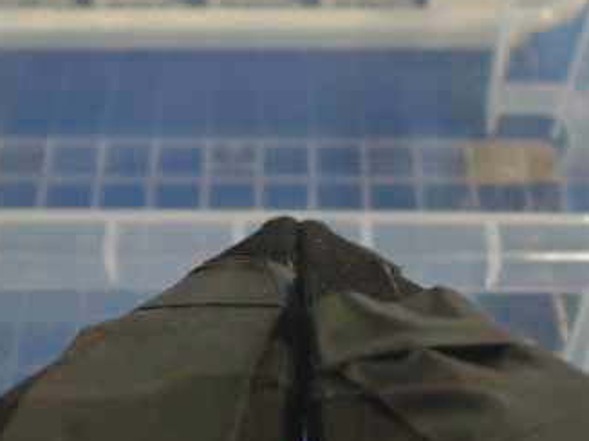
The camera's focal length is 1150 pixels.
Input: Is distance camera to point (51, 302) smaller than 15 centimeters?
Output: No
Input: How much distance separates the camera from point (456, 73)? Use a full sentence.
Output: The depth at point (456, 73) is 45.8 centimeters.
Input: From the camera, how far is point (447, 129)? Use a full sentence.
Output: Seen from the camera, point (447, 129) lies at a depth of 46.9 centimeters.
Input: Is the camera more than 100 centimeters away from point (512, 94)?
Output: No
